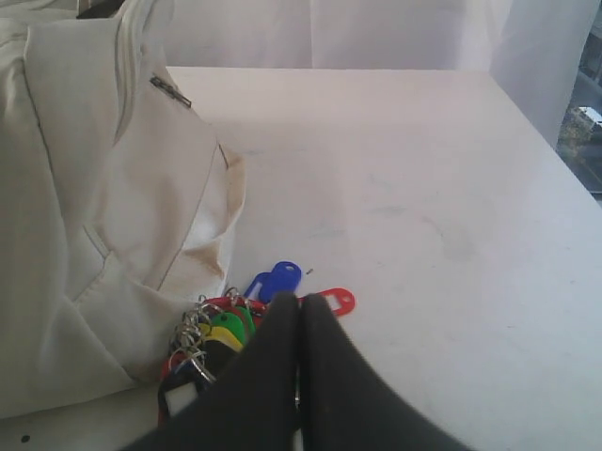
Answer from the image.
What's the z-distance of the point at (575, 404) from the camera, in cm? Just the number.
26.9
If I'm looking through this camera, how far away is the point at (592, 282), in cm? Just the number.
34.7
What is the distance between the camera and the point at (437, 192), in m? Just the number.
0.441
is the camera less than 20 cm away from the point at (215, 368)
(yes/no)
no
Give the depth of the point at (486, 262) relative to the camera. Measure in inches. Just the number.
14.3
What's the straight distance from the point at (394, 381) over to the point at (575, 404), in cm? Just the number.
10.2
